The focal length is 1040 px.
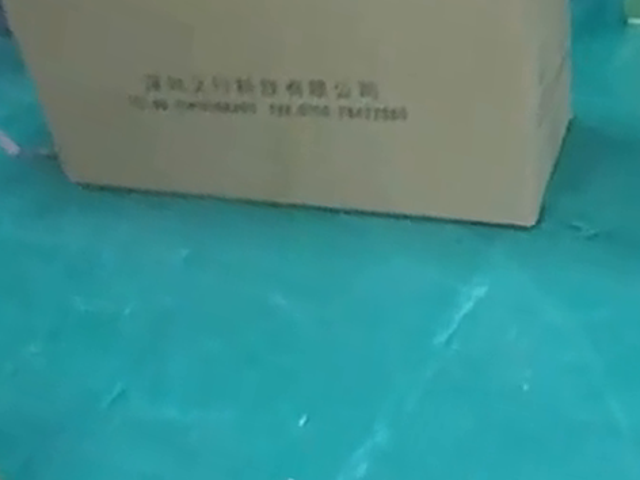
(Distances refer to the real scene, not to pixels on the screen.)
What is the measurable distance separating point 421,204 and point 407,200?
0.086 ft

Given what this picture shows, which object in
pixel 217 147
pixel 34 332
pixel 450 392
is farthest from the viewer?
pixel 217 147

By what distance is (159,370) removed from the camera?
1.343 meters

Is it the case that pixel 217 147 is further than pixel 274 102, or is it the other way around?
pixel 217 147

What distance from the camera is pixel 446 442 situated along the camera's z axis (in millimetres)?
1197

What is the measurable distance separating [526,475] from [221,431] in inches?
14.24

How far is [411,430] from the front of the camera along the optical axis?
3.998 ft

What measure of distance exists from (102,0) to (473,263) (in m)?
0.677

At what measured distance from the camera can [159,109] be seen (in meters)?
1.577

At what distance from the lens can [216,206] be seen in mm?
1632

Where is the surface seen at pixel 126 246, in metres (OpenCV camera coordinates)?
(-0.279, 0.008, 1.560)

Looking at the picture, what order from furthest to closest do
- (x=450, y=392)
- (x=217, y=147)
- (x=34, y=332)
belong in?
(x=217, y=147) → (x=34, y=332) → (x=450, y=392)

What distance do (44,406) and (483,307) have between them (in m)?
0.561

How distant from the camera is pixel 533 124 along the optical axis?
1.457m

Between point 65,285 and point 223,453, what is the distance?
1.297 feet

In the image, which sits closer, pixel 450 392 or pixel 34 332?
pixel 450 392

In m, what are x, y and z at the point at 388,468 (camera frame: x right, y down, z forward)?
(0.079, 0.257, 1.181)

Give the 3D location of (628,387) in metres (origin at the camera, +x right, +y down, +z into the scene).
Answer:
(0.369, 0.176, 1.224)

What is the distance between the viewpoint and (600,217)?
1.459 metres

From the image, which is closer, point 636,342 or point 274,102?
point 636,342

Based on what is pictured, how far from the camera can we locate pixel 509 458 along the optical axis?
3.837 feet

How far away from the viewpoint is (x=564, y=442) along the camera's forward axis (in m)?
1.177

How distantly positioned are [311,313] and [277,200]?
27.7cm
